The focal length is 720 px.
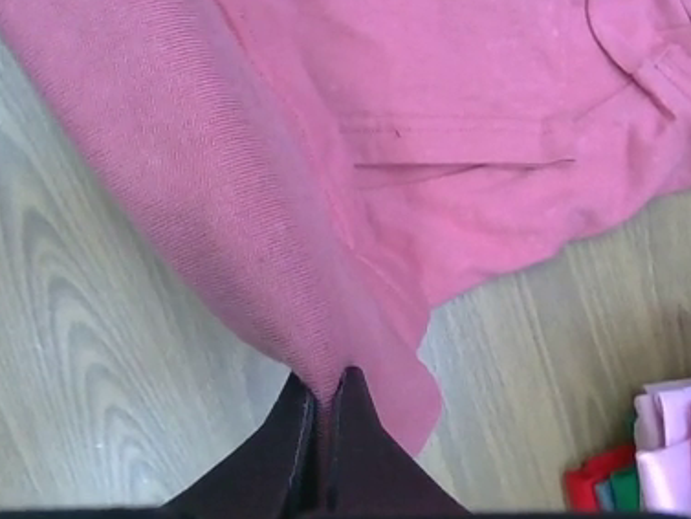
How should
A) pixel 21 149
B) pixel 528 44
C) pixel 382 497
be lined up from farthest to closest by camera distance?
1. pixel 528 44
2. pixel 21 149
3. pixel 382 497

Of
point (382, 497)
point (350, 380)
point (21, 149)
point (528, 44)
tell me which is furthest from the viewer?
point (528, 44)

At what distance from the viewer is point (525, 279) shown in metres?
0.338

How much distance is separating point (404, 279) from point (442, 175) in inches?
2.03

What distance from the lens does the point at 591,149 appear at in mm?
334

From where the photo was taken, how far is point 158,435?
32.1 centimetres

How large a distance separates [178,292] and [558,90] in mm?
194

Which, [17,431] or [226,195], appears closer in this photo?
[226,195]

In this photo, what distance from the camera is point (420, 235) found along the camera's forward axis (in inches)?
12.76

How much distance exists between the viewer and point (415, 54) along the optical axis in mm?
320

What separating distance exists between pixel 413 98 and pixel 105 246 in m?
0.149

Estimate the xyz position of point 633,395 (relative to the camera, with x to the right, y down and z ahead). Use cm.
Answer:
(14.3, 6.7, 35.2)

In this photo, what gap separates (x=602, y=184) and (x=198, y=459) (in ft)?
0.740

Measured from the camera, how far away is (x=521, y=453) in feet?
1.136

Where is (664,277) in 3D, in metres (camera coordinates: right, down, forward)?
(0.156, 0.009, 0.348)

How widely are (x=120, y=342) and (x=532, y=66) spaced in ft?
0.726

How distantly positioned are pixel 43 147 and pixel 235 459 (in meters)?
0.246

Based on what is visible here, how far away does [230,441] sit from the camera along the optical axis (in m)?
0.325

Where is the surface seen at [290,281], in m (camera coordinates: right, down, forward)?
(-0.010, 0.004, 0.138)

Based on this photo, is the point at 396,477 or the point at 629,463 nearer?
the point at 396,477

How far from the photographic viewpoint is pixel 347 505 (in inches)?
3.07

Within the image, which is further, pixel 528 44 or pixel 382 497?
pixel 528 44

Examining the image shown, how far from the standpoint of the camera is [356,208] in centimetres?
31.3
